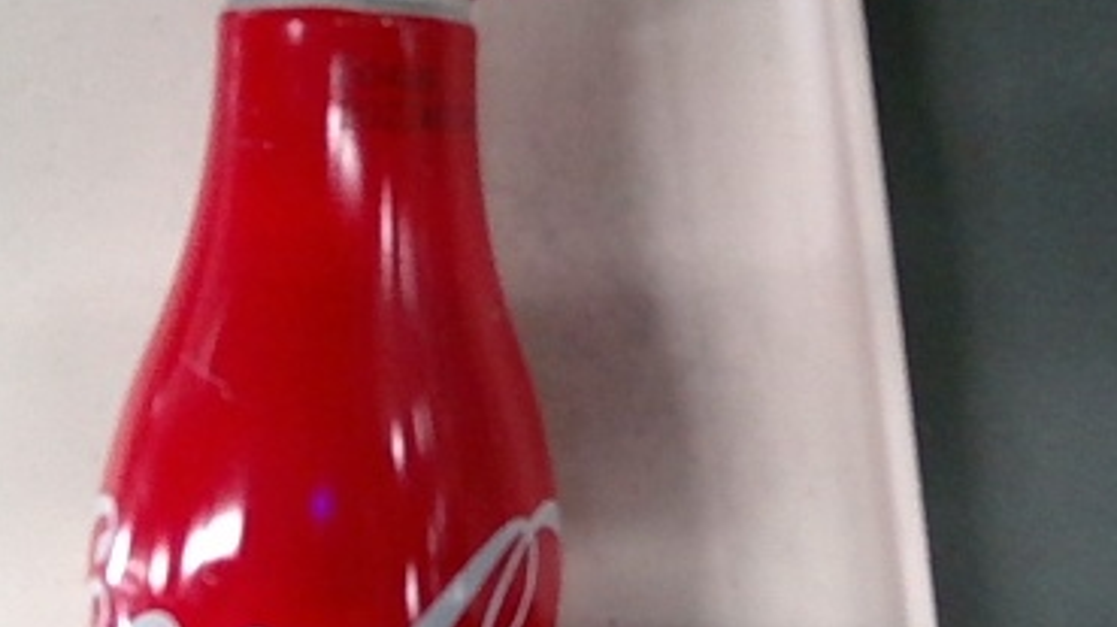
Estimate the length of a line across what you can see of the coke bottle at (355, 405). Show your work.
Real size ≈ 4.4 cm
Opposite edges: (128, 405), (537, 405)
Size in the image = 537 − 128 = 409 px
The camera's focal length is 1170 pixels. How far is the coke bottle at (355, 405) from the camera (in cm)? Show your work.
Distance = focal length × real size ÷ size in the image = 1170 × 4.4 ÷ 409 = 12.6 cm
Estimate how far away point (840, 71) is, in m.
0.148
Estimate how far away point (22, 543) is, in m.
0.184
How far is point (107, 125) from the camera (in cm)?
17.5
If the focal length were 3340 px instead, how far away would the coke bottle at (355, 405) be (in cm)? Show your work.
Distance = focal length × real size ÷ size in the image = 3340 × 4.4 ÷ 409 = 35.9 cm
